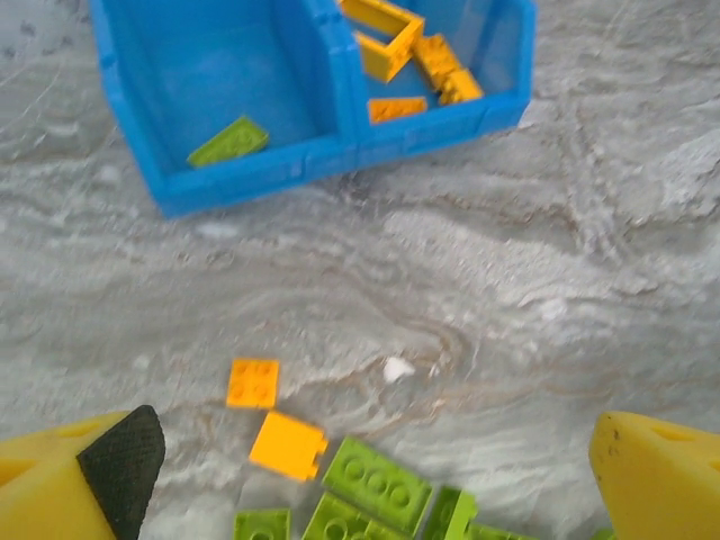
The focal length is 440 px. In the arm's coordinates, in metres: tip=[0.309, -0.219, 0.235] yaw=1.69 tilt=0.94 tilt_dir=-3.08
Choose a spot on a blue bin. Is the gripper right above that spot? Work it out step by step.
Blue bin: pixel (188, 66)
Where the gripper would land: (349, 481)
Offset right in the image ≈ -0.162 m
Offset up in the image ≈ 0.362 m
Image right, in the arm's axes = (cos(yaw), sin(yaw)) = (cos(1.69), sin(1.69)) = (-0.119, 0.993)
Image up, in the arm's axes = (-sin(yaw), cos(yaw)) = (-0.993, -0.119)
Move = offset right · image right + offset up · image up = -0.162 · (-0.119, 0.993) + 0.362 · (-0.993, -0.119) = (-0.340, -0.204) m
New position = tip + move = (0.309, -0.219) + (-0.340, -0.204) = (-0.031, -0.423) m
Distance to move = √((-0.340)² + (-0.204)²) = 0.397 m
Lined up (within 0.02 m)? 0.397 ≥ 0.02, so no
